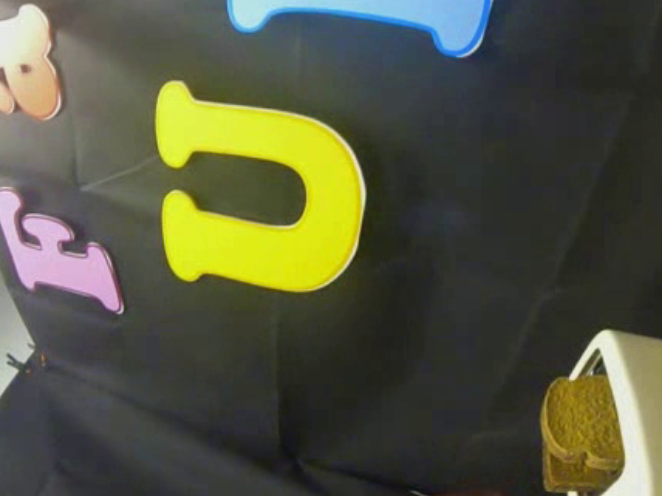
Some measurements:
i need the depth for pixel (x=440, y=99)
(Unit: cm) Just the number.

47.9

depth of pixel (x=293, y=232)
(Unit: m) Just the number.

0.622

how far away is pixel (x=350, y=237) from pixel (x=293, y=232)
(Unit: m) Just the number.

0.075

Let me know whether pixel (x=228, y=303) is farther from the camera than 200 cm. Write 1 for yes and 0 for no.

0

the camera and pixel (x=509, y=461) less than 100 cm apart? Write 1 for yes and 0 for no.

1

